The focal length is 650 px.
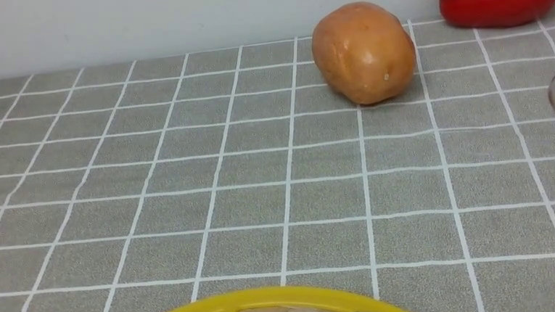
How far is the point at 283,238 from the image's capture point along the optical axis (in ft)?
1.19

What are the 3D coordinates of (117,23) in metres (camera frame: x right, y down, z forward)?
(-0.141, -0.116, 0.584)

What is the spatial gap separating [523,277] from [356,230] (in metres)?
0.09

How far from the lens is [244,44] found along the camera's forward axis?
59.5cm

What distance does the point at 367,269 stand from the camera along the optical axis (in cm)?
33.2

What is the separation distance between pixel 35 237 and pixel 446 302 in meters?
0.25

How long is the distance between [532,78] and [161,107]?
0.27m

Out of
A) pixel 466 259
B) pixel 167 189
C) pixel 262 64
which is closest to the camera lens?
pixel 466 259

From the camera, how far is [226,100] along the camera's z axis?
0.51m

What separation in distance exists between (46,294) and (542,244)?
0.26 metres

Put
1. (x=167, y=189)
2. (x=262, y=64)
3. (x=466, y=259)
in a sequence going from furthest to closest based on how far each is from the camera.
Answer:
(x=262, y=64) > (x=167, y=189) > (x=466, y=259)

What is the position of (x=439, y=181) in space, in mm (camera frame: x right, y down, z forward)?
(94, 15, 383)

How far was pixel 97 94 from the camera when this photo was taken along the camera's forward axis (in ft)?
1.81

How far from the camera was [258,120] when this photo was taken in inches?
18.71

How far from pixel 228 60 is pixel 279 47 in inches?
1.76

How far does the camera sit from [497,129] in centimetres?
41.7

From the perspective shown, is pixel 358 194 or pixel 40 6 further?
pixel 40 6

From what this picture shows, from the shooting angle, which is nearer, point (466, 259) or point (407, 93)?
point (466, 259)

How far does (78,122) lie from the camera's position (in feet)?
1.69

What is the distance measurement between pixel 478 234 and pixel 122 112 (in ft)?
0.97

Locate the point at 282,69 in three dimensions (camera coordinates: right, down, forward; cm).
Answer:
(0.4, -7.0, 53.3)

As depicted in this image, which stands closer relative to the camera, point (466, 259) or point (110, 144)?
point (466, 259)

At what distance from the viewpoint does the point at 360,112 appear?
46.0 cm
